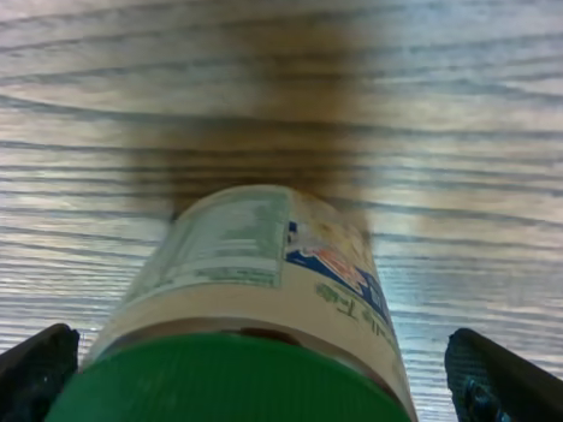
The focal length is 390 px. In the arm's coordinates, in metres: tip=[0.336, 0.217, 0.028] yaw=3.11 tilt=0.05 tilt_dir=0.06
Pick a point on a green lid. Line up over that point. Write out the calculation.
Green lid: at (227, 382)
Where the gripper would land: (277, 268)
Gap right in the picture: about -0.003 m
Gap up in the picture: about 0.027 m (measured parallel to the ground, though from here the point appears below the landing spot)
Picture right, in the arm's axes = (cos(yaw), sin(yaw)) = (cos(3.11), sin(3.11)) = (-1.000, 0.032)
Picture up, in the arm's axes = (-sin(yaw), cos(yaw)) = (-0.032, -1.000)
Move = gap right * picture right + gap up * picture up = -0.003 * (-1.000, 0.032) + 0.027 * (-0.032, -1.000) = (0.002, -0.027) m
Target = tip + move = (0.336, 0.217) + (0.002, -0.027) = (0.338, 0.190) m
Length of the move = sqrt(0.002^2 + (-0.027)^2) = 0.027 m
Already lined up (within 0.02 m)? 0.027 >= 0.02, so no
